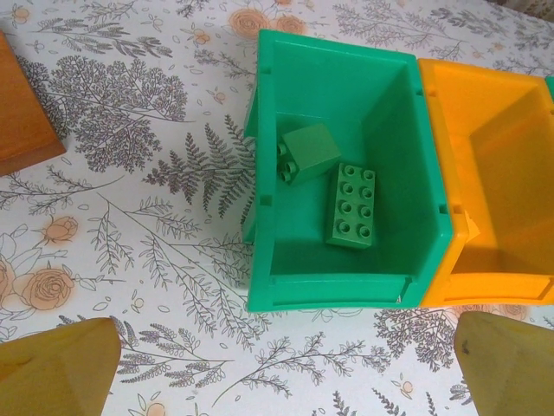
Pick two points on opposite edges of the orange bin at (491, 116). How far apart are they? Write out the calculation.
Actual size ≈ 18.2 cm
Edges: (486, 69), (488, 303)
Size in pixels = √((488 − 486)² + (303 − 69)²) = 234 px
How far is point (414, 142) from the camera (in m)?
0.23
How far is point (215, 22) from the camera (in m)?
0.32
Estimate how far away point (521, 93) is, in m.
0.28
